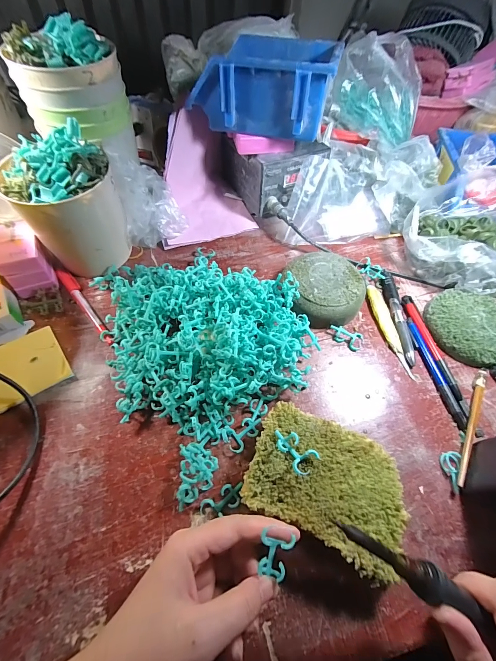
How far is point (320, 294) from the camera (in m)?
0.363
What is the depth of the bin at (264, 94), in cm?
38.9
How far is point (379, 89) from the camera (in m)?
0.425
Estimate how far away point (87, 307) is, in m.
0.357
